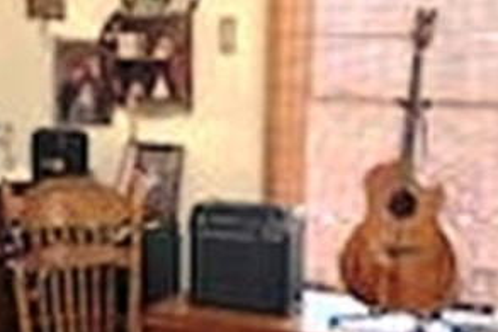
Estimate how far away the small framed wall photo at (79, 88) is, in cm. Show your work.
Opposite edges: (82, 39), (84, 127)
Physical span ~ 31.7 cm
Apparent span = sqrt((84 - 82)**2 + (127 - 39)**2) = 88 px
Focal length ~ 1130 px
Depth = focal length * physical span / apparent span = 1130 * 31.7 / 88 = 407.1 cm
